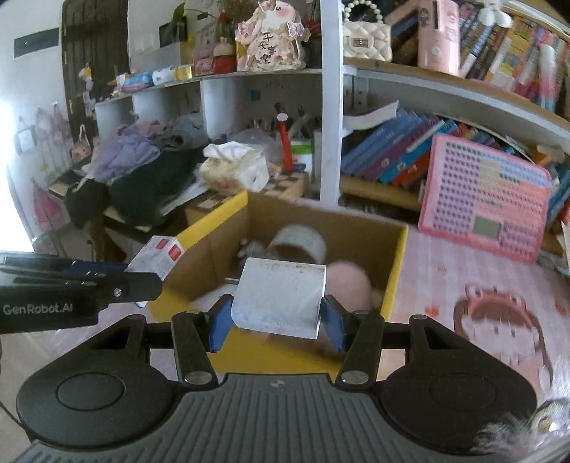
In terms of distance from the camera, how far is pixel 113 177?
0.627 m

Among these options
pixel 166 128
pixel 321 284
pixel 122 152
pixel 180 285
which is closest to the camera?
pixel 321 284

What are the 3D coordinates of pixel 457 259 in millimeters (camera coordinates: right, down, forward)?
(351, 43, 426)

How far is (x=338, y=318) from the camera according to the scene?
10.2 cm

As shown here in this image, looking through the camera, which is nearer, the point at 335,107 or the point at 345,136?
the point at 335,107

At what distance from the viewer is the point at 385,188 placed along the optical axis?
0.595m

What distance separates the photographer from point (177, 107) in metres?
1.055

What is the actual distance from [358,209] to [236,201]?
337 mm

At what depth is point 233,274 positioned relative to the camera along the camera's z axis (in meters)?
0.413

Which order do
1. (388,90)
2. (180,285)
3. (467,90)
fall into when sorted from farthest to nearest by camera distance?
(388,90) > (467,90) > (180,285)

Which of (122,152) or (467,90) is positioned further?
(122,152)

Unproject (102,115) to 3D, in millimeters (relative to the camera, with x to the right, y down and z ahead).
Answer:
(-891, -628, 1044)

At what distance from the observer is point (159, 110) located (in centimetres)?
98.0

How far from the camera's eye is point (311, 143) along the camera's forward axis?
67.1cm

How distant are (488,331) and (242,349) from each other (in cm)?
35.6

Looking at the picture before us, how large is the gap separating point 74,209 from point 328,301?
745 mm

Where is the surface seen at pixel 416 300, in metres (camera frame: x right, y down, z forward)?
(0.212, 0.095, 0.354)

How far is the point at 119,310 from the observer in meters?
0.347

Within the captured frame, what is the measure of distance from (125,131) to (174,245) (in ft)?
1.967

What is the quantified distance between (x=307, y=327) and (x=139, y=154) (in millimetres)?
652

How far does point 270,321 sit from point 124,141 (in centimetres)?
67.6

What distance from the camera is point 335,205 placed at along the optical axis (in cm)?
61.9

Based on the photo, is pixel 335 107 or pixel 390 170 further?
pixel 390 170
